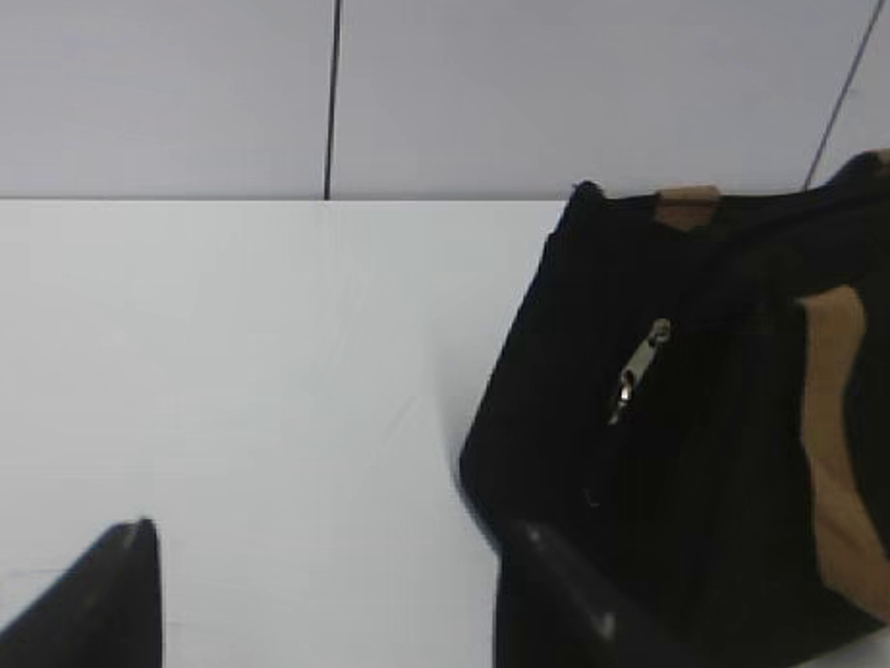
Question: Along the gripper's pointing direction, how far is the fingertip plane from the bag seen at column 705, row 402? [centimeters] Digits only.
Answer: 21.3

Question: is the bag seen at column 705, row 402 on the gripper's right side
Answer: yes

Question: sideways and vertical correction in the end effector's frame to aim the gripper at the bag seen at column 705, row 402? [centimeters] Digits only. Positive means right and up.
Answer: (13.8, -6.9)

